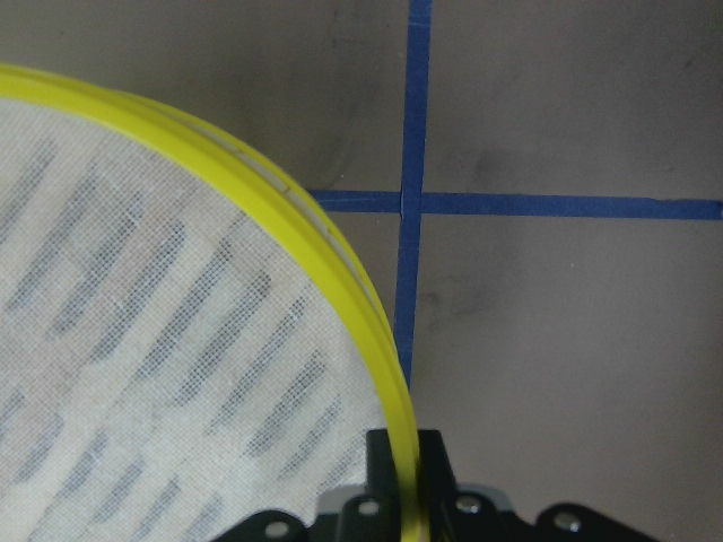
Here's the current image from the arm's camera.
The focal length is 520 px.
Question: What depth does the camera see the spot at 207,105 at? Round it.
Answer: Approx. 23 cm.

Question: What depth does the camera see the spot at 148,348 at? Round it.
Answer: Approx. 18 cm.

Question: What depth does the camera see the spot at 480,49 at? Round it.
Answer: Approx. 23 cm.

